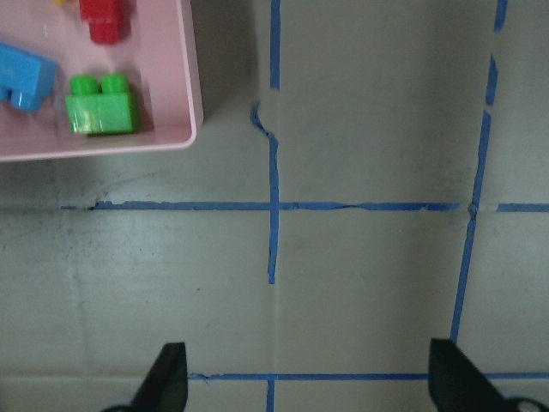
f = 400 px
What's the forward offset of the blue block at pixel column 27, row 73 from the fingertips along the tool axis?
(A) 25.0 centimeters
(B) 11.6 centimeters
A
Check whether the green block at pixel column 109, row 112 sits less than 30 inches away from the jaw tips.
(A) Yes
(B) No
A
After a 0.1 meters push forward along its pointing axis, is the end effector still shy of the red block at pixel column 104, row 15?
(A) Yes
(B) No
A
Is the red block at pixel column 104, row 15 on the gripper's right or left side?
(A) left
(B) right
A
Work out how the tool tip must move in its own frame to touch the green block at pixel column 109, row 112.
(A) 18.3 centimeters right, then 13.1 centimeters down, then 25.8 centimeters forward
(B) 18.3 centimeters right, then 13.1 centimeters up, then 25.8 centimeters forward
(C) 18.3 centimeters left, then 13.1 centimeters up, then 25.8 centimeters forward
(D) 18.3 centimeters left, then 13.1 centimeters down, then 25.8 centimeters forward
C
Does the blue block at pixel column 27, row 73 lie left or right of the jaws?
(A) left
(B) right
A
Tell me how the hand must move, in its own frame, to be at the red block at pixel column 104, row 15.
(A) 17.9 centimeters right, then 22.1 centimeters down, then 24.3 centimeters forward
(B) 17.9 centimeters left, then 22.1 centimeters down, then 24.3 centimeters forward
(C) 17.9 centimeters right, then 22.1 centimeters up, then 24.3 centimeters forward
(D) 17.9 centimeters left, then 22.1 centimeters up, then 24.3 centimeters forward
D
